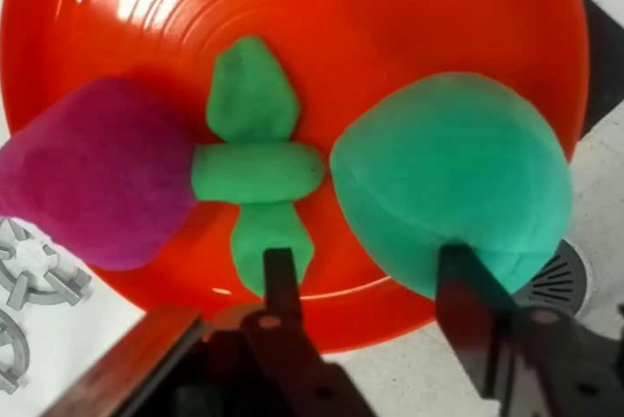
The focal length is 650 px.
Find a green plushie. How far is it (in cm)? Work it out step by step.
Location: (450, 170)
Edges: (388, 95), (527, 281)
Size in pixels = √((527 - 388)² + (281 - 95)²) = 232 px
True size ≈ 6.2 cm
Depth = focal length × true size / size in pixels = 650 × 6.2 / 232 = 17.4 cm
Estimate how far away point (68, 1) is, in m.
0.219
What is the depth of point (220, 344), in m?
0.126
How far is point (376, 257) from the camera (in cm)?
18.7
